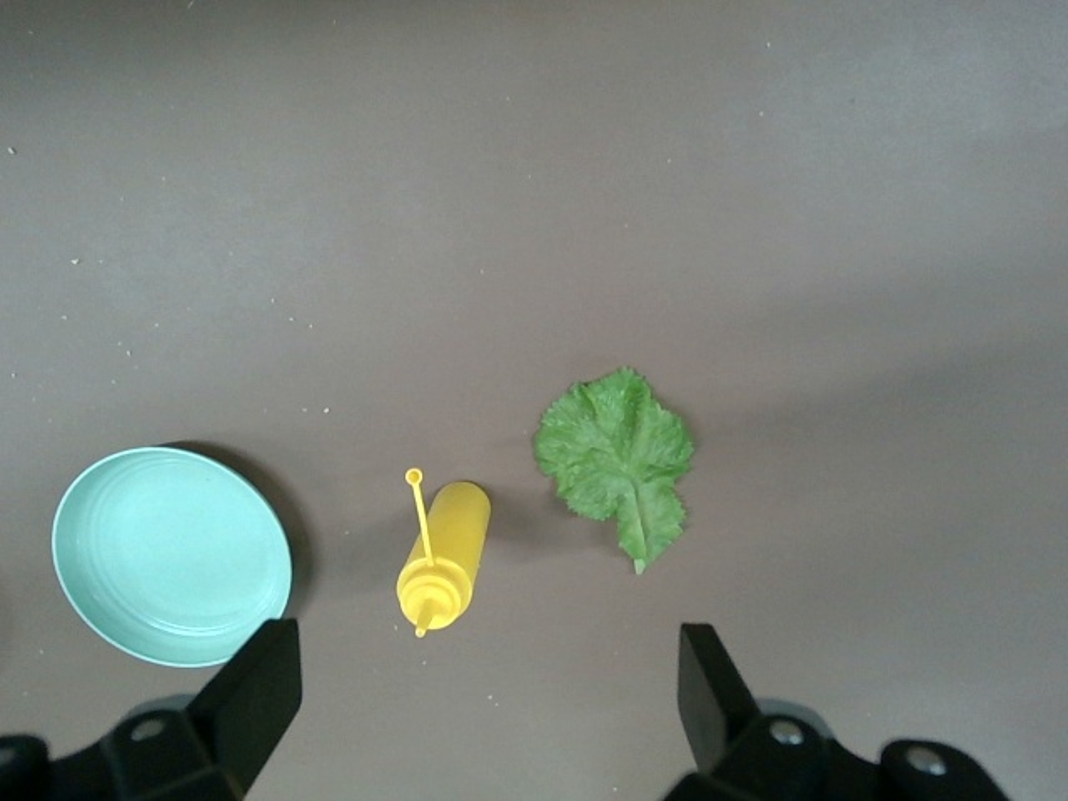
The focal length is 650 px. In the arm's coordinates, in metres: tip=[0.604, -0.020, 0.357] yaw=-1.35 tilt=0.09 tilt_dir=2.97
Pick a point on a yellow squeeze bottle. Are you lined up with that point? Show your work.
Yellow squeeze bottle: pixel (436, 583)
Going straight down, the gripper lands at: (535, 388)
Error right in the picture ≈ -0.057 m
Error up in the picture ≈ -0.094 m
Picture right, in the arm's axes = (cos(yaw), sin(yaw)) = (cos(-1.35), sin(-1.35)) = (0.219, -0.976)
Picture up, in the arm's axes = (-sin(yaw), cos(yaw)) = (0.976, 0.219)
Move = error right · picture right + error up · picture up = -0.057 · (0.219, -0.976) + (-0.094) · (0.976, 0.219) = (-0.104, 0.035) m
Goal = tip + move = (0.604, -0.020) + (-0.104, 0.035) = (0.500, 0.015) m
Distance to move = √((-0.104)² + 0.035²) = 0.110 m
Lined up (within 0.02 m)? 0.110 ≥ 0.02, so no
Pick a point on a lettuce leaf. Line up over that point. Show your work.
Lettuce leaf: pixel (613, 449)
Going straight down, the gripper lands at: (535, 388)
Error right in the picture ≈ 0.061 m
Error up in the picture ≈ -0.048 m
Picture right, in the arm's axes = (cos(yaw), sin(yaw)) = (cos(-1.35), sin(-1.35)) = (0.219, -0.976)
Picture up, in the arm's axes = (-sin(yaw), cos(yaw)) = (0.976, 0.219)
Move = error right · picture right + error up · picture up = 0.061 · (0.219, -0.976) + (-0.048) · (0.976, 0.219) = (-0.033, -0.070) m
Goal = tip + move = (0.604, -0.020) + (-0.033, -0.070) = (0.571, -0.090) m
Distance to move = √((-0.033)² + (-0.070)²) = 0.077 m
Lined up before the move (within 0.02 m)? 0.077 ≥ 0.02, so no
